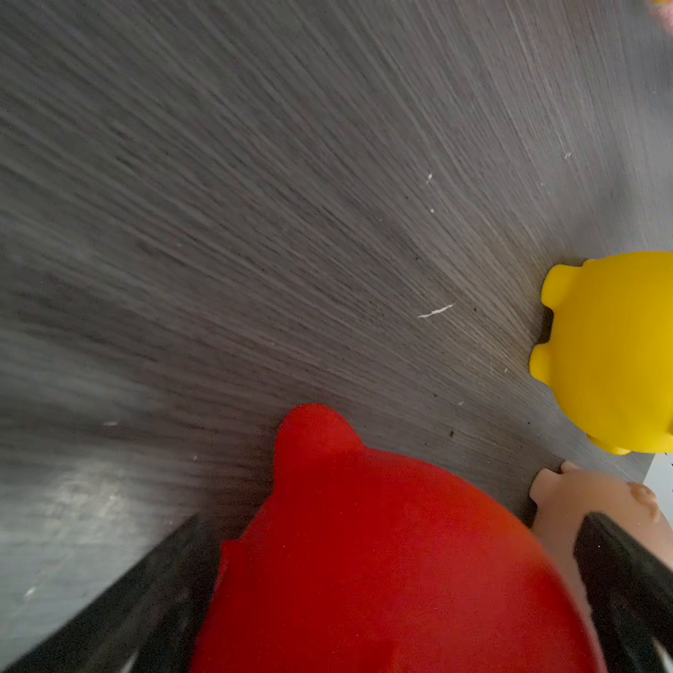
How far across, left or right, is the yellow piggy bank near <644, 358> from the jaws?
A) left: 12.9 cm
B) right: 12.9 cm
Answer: B
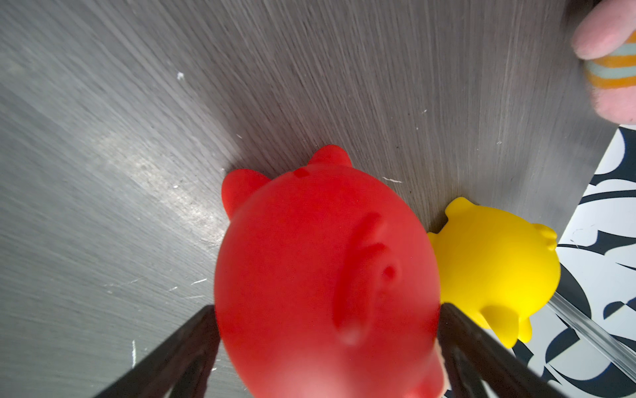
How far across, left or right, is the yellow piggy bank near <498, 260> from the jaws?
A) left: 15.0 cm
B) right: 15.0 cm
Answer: B
